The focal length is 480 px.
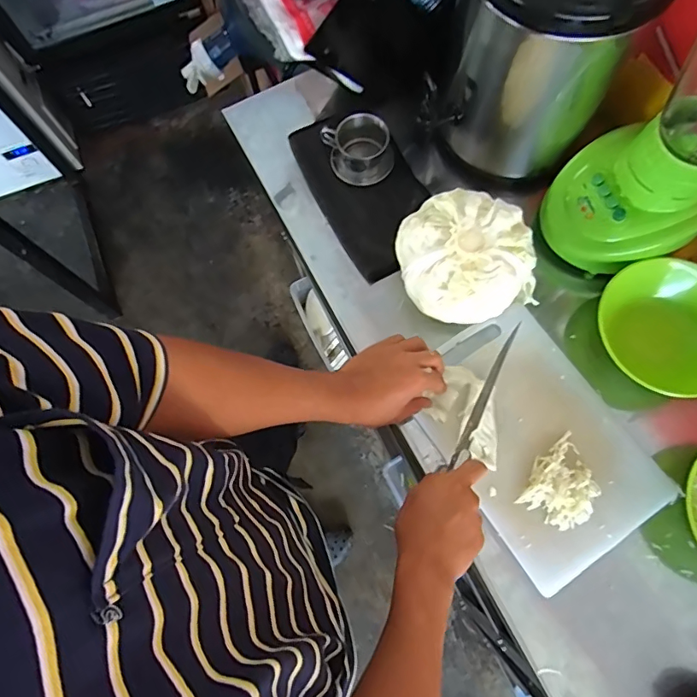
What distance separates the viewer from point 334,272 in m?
0.68

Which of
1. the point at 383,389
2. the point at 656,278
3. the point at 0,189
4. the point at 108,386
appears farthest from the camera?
the point at 0,189

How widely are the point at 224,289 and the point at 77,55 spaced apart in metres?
0.78

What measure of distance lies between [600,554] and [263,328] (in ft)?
3.66

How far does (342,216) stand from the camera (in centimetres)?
69.7

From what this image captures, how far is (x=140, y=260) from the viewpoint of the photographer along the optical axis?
5.077ft

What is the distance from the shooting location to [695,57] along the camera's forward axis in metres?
0.45

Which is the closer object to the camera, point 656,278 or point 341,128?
point 656,278

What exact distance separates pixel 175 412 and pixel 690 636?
1.993 feet

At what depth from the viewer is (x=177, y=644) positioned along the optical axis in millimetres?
248

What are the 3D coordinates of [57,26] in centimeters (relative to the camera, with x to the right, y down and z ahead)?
(-80.7, -89.3, 134.2)

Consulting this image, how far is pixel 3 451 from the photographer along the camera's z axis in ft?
0.70

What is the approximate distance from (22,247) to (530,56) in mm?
1065

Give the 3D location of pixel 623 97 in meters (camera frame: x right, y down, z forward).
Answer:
(0.365, -0.332, 0.640)

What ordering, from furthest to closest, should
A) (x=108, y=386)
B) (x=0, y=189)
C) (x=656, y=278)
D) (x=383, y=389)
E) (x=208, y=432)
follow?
(x=0, y=189)
(x=656, y=278)
(x=383, y=389)
(x=208, y=432)
(x=108, y=386)

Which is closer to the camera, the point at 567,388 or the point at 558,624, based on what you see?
the point at 558,624

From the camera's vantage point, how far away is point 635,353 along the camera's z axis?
0.61 metres

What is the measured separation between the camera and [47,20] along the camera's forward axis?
1387 mm

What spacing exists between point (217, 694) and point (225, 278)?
4.486 feet

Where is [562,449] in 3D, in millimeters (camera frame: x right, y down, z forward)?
(260, 123, 588)

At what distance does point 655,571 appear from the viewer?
21.82 inches

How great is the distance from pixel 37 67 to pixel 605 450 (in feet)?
5.54

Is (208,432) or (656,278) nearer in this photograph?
(208,432)
